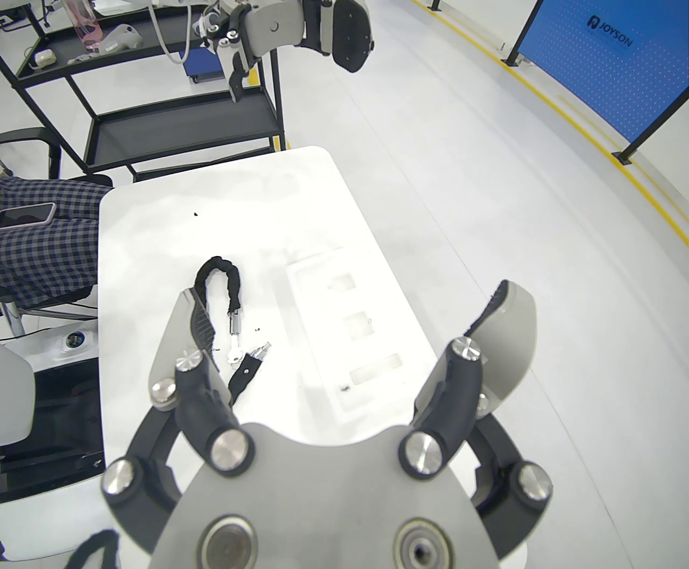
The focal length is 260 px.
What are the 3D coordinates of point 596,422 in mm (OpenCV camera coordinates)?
(1110, 642, 987)

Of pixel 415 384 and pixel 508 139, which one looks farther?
pixel 508 139

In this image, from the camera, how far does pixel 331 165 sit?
700mm

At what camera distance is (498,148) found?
1.755 metres

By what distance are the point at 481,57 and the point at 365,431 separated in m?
3.417

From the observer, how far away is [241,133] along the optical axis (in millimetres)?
1058

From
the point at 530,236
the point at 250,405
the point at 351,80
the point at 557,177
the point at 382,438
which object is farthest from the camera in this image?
the point at 351,80

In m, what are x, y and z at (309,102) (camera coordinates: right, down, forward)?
(-0.207, -1.230, 1.814)

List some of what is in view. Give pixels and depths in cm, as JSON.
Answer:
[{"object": "black shelf cart", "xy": [177, 128], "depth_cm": 106.0}, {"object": "small silver key", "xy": [236, 352], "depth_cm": 47.4}]

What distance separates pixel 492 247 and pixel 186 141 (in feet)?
5.090

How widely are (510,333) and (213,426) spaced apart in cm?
9.1

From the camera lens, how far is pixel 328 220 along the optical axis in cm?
61.7

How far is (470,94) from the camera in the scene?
2.042 metres

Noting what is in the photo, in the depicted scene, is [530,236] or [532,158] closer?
[530,236]

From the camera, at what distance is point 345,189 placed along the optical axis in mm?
662

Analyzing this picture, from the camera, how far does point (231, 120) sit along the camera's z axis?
110.2 cm

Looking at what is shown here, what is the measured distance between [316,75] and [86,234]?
6.765ft

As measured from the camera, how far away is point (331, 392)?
1.385ft
